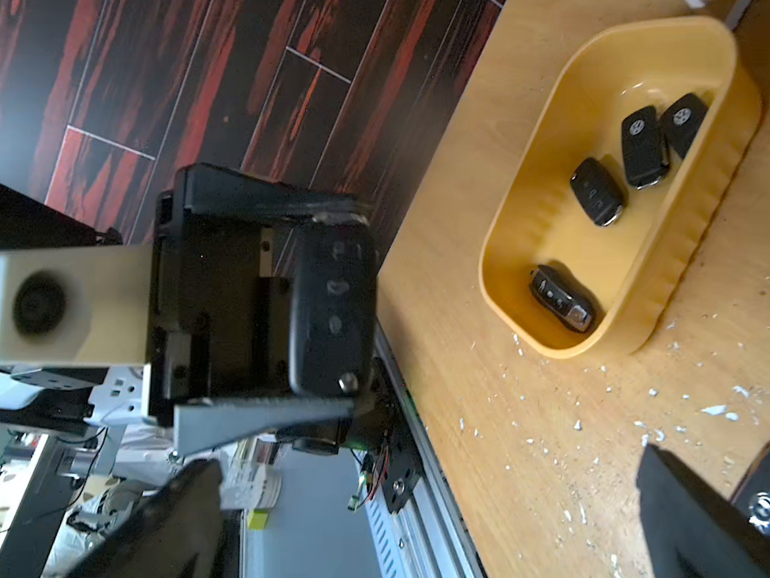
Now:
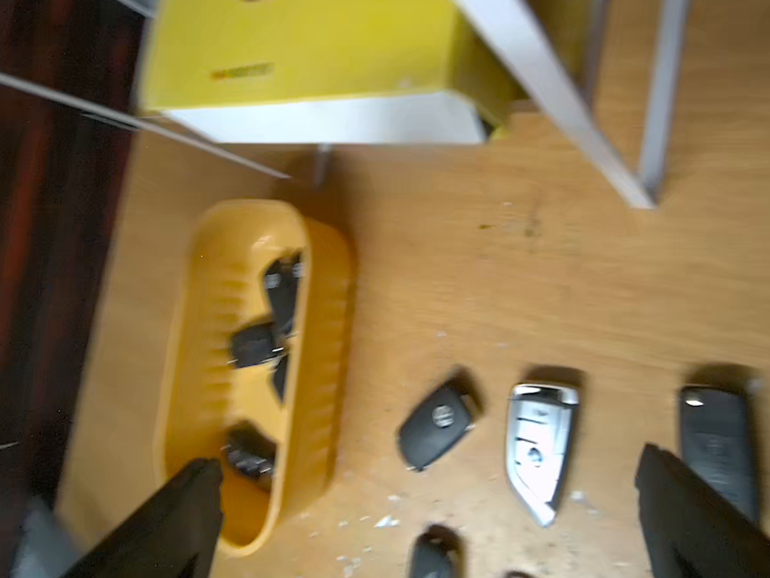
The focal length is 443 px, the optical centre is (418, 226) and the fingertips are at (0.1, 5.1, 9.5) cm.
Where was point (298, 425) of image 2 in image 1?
[647, 267]
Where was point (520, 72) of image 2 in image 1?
out of view
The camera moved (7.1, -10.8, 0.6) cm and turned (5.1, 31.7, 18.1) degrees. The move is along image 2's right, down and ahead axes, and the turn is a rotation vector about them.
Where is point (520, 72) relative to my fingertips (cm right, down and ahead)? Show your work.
In image 1: out of view, so can't triangulate
Estimated depth ≈ 10.8 cm
Right of the camera ≈ 2.5 cm
Down from the camera ≈ -3.5 cm
From the fingertips = (right, down, depth) − fingertips = (2.5, -3.5, 10.8) − (0.1, 5.1, 9.5) = (2.4, -8.6, 1.3) cm
Between the fingers? no
